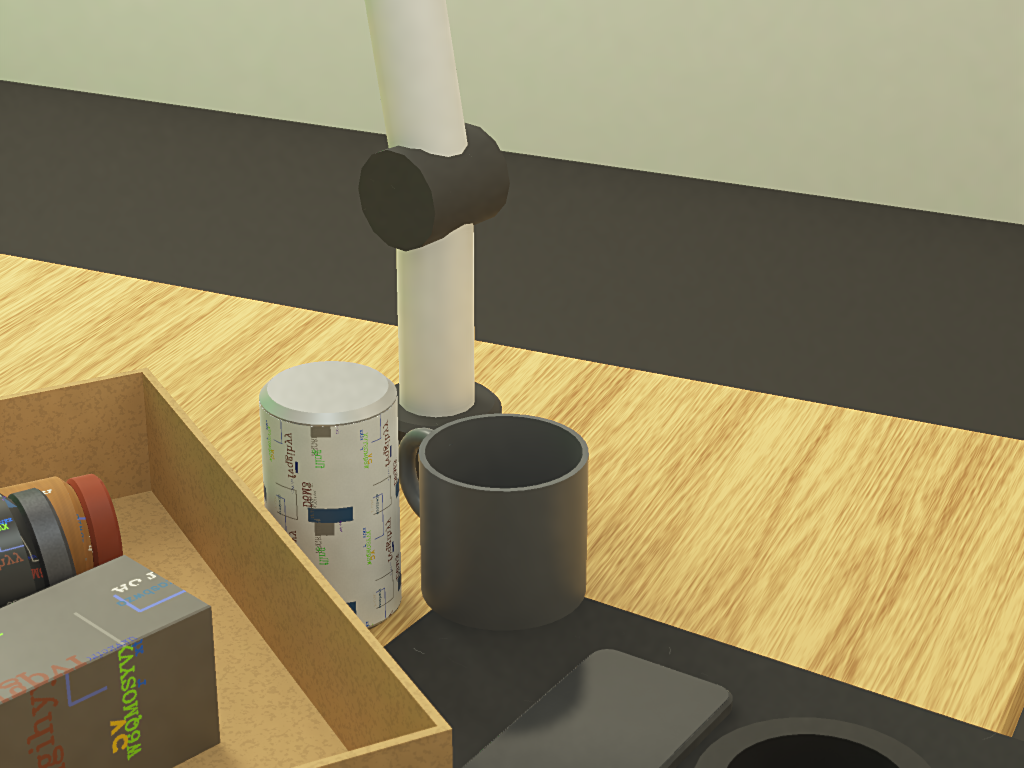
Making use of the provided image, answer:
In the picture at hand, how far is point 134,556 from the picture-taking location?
1.132 metres

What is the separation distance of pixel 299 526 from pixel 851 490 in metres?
0.334

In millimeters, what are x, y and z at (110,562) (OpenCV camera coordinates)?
(-181, 80, 981)

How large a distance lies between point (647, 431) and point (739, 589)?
0.599ft

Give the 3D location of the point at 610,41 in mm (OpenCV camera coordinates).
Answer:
(156, -544, 3461)

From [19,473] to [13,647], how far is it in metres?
0.253

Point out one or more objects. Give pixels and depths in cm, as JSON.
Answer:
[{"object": "mug", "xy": [499, 531], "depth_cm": 104.9}]

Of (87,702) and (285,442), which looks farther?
(285,442)

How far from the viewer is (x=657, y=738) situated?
0.976 m

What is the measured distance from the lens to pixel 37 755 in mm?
903

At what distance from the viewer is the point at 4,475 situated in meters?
1.153

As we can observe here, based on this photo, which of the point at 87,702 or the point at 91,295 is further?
the point at 91,295

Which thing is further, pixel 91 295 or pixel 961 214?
pixel 961 214

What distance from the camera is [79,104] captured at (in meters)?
3.830

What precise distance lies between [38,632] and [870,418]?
1.820ft

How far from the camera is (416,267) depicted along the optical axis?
117.2 centimetres

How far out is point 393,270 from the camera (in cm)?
314.6

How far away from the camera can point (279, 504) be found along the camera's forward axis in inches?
41.05
